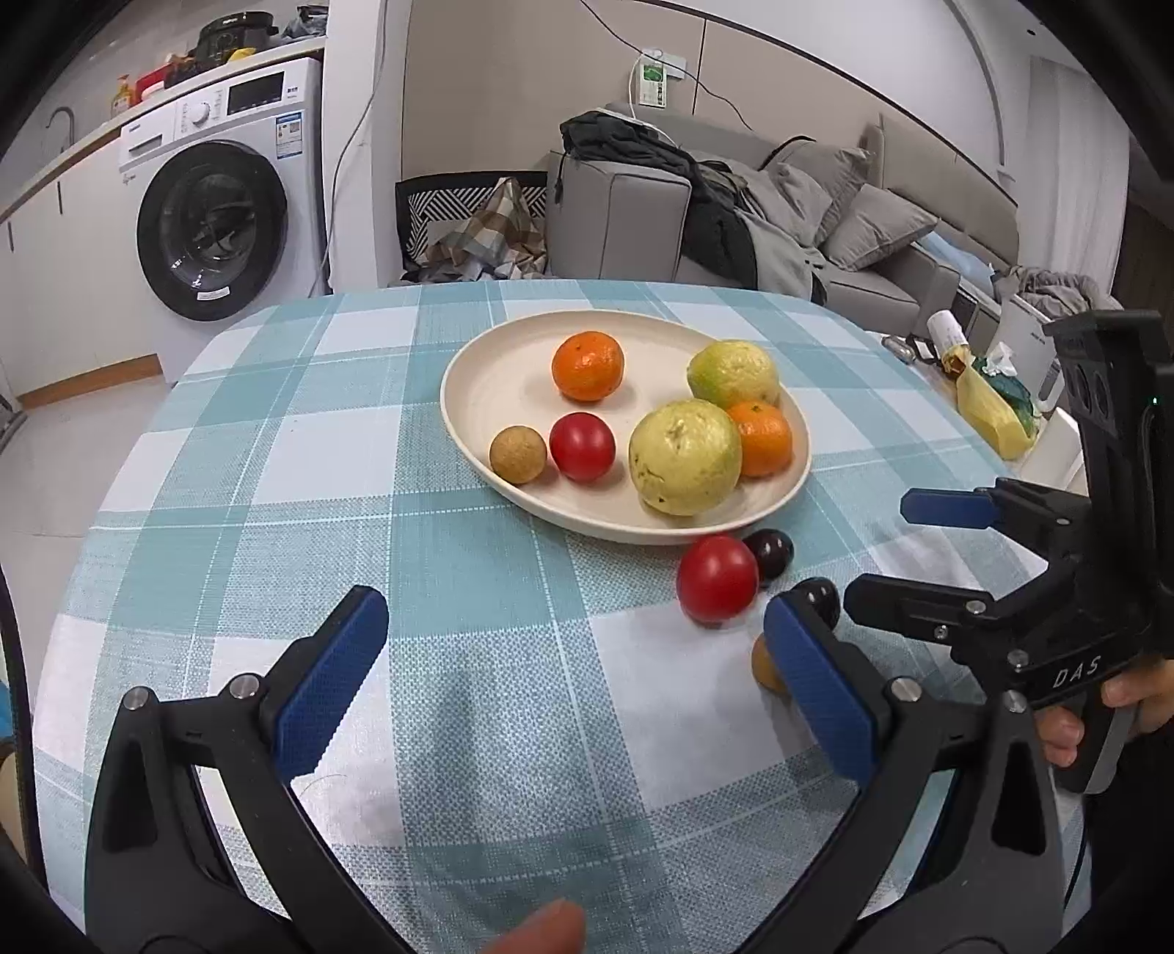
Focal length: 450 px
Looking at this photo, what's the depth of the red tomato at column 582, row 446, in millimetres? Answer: 193 mm
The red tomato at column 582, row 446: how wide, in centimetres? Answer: 2.8 cm
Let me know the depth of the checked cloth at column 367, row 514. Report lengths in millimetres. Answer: 186 mm
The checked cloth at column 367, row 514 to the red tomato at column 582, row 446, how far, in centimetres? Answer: 10.1 cm
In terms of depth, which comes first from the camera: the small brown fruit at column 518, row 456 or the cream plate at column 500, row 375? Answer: the small brown fruit
